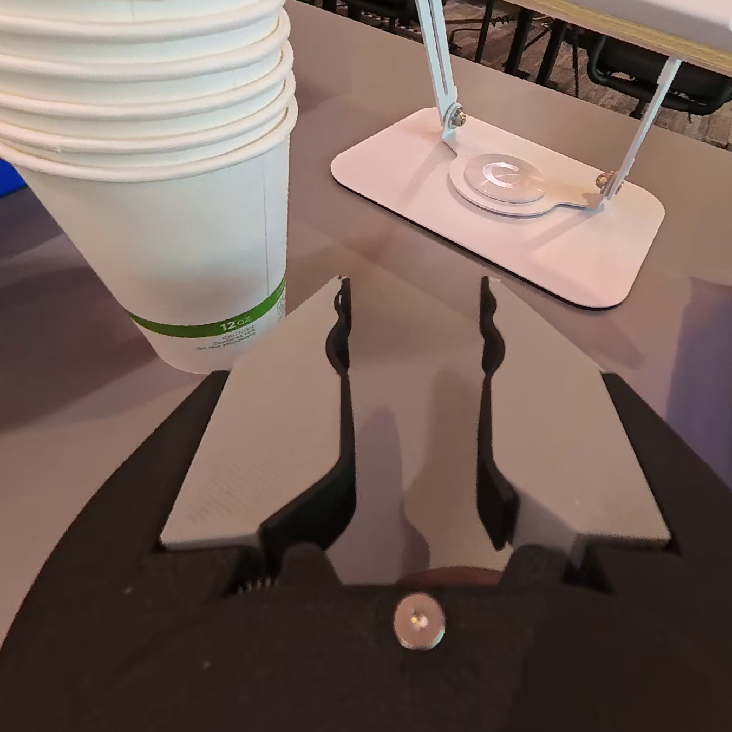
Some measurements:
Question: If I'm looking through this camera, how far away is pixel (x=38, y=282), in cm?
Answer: 23.9 centimetres

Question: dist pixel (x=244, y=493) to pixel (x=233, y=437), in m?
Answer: 0.013 metres

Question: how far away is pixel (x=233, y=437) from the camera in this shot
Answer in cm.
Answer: 8.2 centimetres

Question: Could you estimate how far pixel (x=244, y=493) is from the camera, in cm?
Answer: 7.3 centimetres

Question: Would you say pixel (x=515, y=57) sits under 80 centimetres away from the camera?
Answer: No

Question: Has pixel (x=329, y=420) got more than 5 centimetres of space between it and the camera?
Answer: Yes

